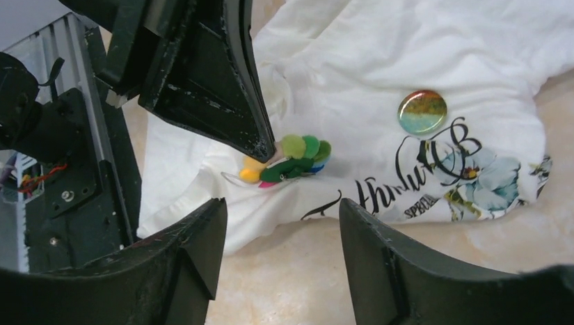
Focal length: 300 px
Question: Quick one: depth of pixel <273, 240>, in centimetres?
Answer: Approx. 29.7 centimetres

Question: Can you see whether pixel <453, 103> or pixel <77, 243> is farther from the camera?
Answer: Pixel <77, 243>

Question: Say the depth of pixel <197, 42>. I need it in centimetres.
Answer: Approx. 16.3 centimetres

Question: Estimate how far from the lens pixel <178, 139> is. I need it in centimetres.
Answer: Approx. 37.3 centimetres

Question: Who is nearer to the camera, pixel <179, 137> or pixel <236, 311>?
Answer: Pixel <236, 311>

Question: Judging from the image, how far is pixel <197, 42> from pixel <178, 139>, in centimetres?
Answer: Approx. 23.1 centimetres

